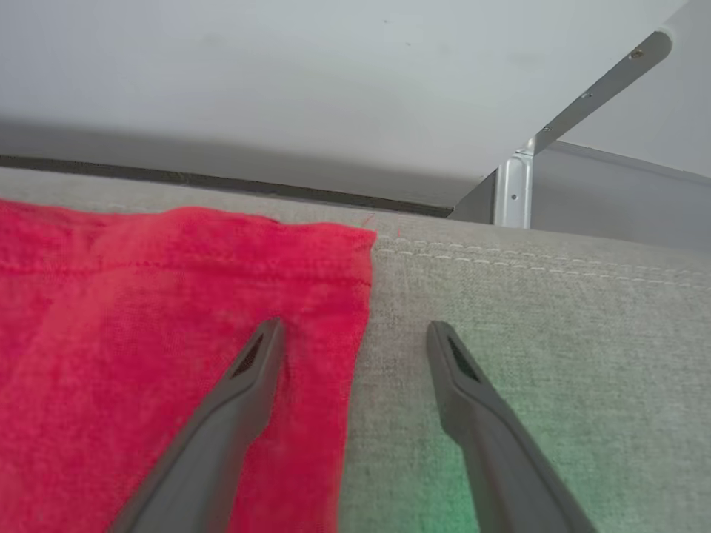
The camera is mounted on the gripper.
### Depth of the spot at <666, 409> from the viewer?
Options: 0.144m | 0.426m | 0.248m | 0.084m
0.144m

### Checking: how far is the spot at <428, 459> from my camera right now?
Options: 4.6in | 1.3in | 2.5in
4.6in

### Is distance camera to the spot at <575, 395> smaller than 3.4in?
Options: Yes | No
No

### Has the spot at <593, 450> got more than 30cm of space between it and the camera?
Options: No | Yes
No

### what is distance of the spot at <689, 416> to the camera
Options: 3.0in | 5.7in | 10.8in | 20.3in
5.7in

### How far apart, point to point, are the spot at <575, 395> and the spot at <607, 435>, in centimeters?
2.0cm

